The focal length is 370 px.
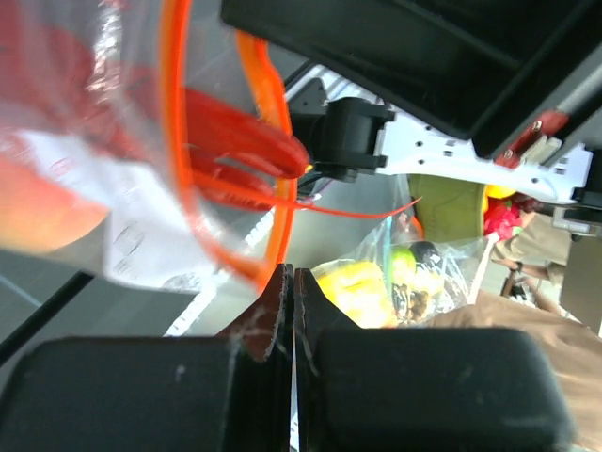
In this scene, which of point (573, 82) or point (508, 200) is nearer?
point (573, 82)

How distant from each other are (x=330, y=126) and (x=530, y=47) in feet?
1.02

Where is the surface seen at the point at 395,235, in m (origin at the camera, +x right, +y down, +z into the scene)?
(0.193, 0.016, 0.762)

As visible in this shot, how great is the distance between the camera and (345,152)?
0.39 m

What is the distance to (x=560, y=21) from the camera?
8.3cm

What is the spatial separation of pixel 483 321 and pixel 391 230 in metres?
0.57

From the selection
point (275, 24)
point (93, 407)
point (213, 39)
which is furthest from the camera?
point (213, 39)

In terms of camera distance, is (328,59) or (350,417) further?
(328,59)

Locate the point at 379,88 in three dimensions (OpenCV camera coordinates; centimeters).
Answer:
(2.3, -4.1, 11.0)

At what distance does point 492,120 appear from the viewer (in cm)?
10.2

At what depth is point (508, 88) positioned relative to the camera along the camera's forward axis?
0.10 m

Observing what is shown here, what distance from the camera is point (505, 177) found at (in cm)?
36.3

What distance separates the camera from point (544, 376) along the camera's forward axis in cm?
3.4

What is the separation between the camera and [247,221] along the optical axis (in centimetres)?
46.8

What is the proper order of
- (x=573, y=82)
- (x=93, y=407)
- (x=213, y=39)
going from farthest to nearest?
(x=213, y=39) → (x=573, y=82) → (x=93, y=407)

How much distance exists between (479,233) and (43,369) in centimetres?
84.0

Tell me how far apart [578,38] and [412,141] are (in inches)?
11.91

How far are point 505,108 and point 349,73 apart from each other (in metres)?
0.04

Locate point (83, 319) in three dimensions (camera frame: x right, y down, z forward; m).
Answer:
(-0.198, 0.083, 0.331)

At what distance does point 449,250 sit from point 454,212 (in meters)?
0.08

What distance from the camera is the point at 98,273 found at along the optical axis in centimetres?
33.3

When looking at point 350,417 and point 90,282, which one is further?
point 90,282

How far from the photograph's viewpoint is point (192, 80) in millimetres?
372
